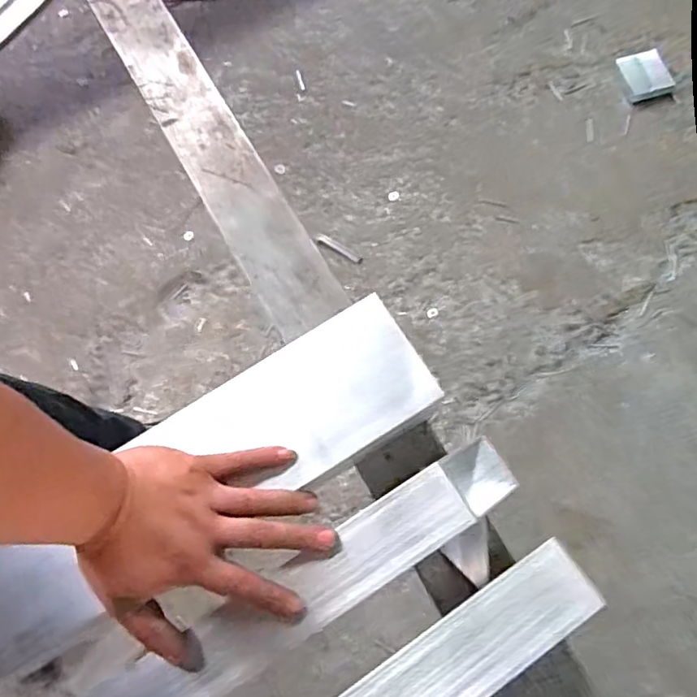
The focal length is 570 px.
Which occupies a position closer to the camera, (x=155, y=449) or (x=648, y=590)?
(x=155, y=449)

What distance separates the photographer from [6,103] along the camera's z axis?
1.223 m

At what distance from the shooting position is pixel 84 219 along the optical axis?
1128 millimetres

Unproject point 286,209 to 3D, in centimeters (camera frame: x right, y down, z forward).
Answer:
(-6.6, -14.9, 60.7)

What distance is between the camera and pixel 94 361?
1.053 meters

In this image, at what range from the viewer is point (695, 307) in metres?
1.004

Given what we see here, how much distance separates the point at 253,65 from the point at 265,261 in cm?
80.5

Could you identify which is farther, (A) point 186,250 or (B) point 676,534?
(A) point 186,250

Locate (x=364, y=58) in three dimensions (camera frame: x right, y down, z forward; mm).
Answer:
(33, -607, 1190)

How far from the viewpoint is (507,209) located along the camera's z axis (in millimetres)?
1077

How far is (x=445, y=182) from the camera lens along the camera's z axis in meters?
1.100

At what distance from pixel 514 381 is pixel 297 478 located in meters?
0.643

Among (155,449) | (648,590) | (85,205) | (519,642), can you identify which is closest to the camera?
(519,642)

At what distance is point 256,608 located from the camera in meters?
0.396

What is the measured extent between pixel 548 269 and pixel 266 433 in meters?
0.766

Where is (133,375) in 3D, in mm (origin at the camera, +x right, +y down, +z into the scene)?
(-398, 50, 1053)

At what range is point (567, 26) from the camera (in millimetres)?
1192

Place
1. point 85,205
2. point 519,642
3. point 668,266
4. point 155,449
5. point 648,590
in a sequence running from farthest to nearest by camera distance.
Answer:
1. point 85,205
2. point 668,266
3. point 648,590
4. point 155,449
5. point 519,642

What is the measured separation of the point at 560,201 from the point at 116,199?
0.868 meters

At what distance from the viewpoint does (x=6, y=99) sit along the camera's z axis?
1.228 m

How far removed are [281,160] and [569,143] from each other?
0.563 m

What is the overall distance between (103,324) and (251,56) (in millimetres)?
656
